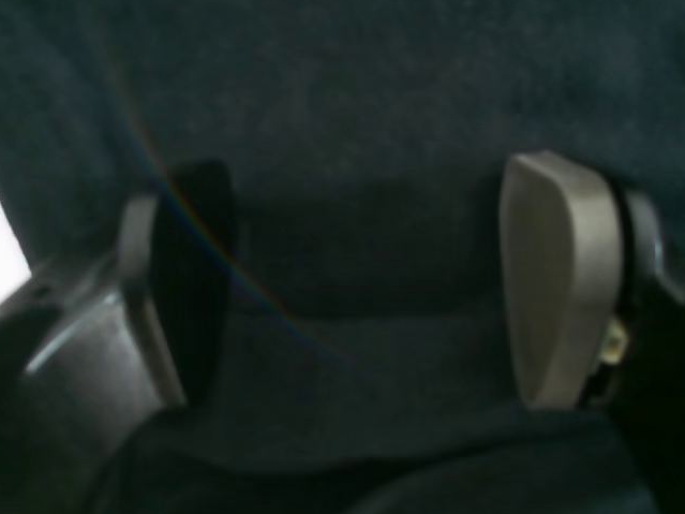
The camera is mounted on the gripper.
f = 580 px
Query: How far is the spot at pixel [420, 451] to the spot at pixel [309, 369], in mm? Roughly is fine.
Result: 27 millimetres
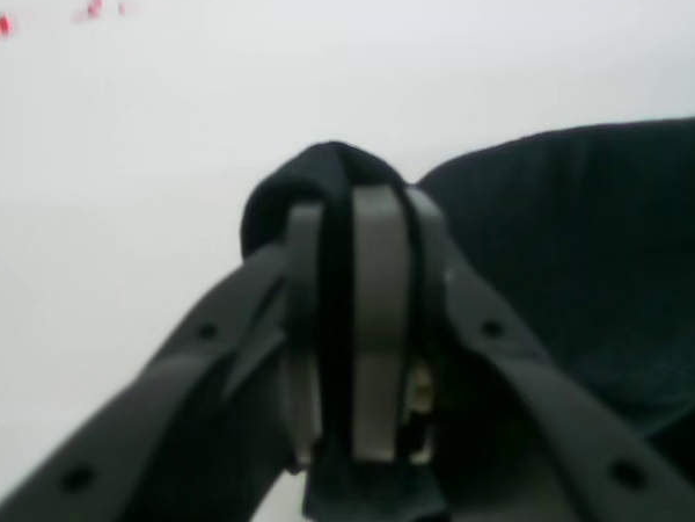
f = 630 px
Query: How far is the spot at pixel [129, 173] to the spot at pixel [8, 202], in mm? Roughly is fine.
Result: 52 millimetres
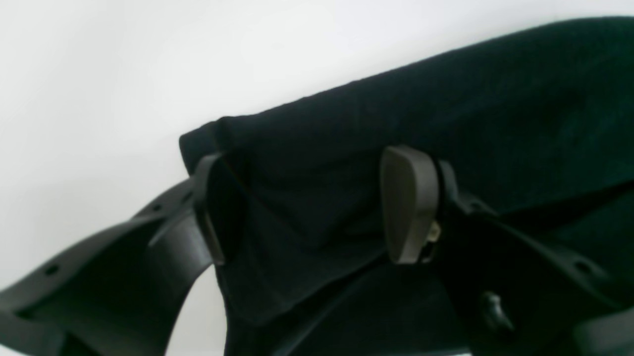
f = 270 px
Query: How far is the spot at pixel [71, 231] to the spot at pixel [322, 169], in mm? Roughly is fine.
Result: 148 millimetres
